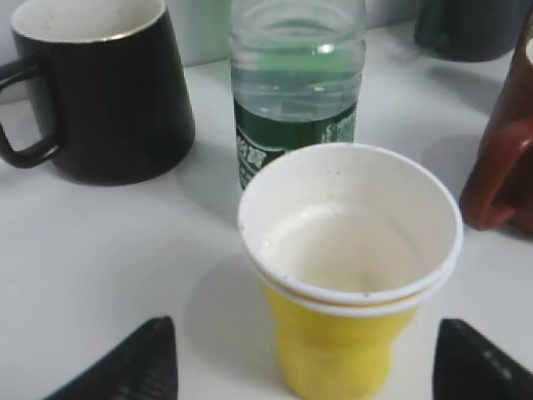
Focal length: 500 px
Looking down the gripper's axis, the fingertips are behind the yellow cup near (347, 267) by 7.6 cm.
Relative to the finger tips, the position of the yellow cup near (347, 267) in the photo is higher.
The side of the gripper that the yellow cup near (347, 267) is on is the right.
